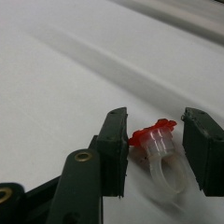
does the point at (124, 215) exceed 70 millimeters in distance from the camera Yes
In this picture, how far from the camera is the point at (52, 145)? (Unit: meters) ~0.121 meters
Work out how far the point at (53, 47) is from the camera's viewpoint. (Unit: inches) ~6.5 inches
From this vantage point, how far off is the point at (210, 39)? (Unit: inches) ~5.5 inches
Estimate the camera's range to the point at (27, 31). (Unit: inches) ~7.1 inches
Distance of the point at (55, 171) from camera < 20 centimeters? Yes
